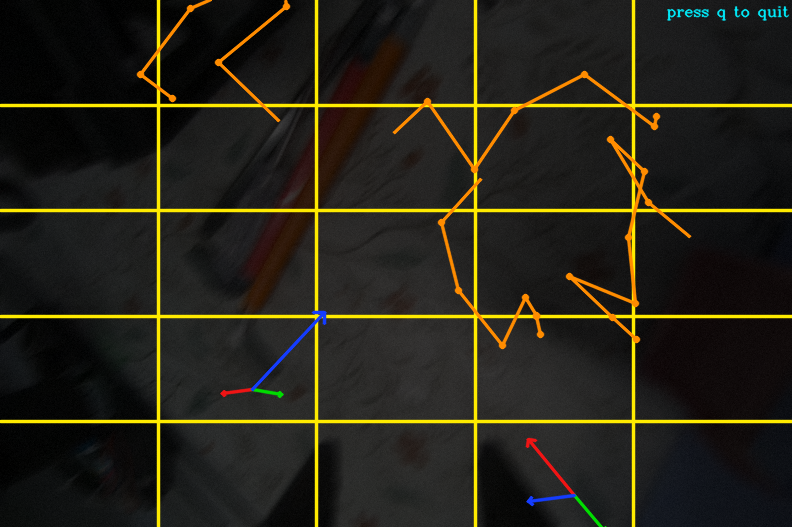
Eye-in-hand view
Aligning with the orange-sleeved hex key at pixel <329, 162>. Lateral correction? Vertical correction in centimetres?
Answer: 3.8 centimeters to the left and 5.6 centimeters up
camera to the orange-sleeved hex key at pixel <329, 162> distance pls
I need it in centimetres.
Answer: 16.8 centimeters
